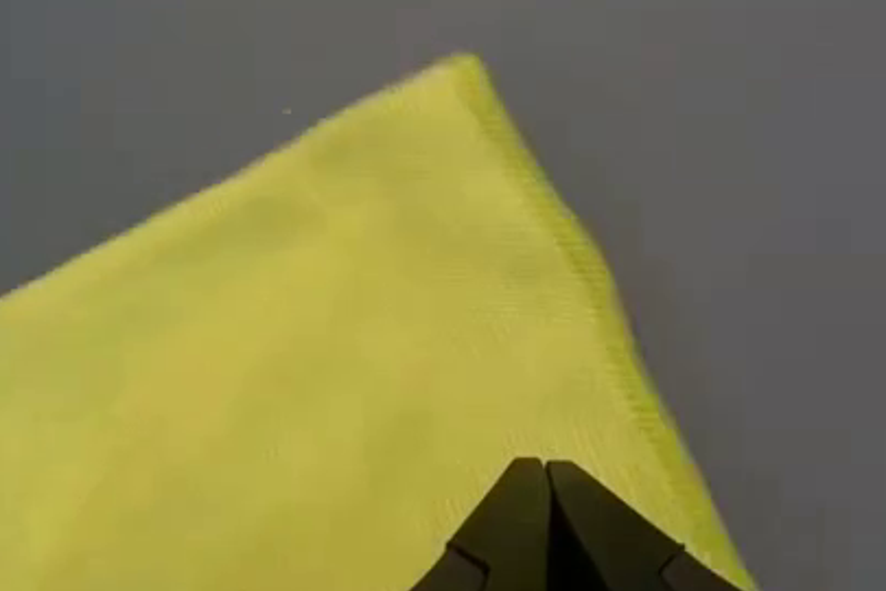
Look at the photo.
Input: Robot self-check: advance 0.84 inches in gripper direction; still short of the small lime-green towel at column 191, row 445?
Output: yes
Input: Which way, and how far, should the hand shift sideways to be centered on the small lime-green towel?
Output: Measured sideways from the fingers, the position of the small lime-green towel is 2.8 inches left.
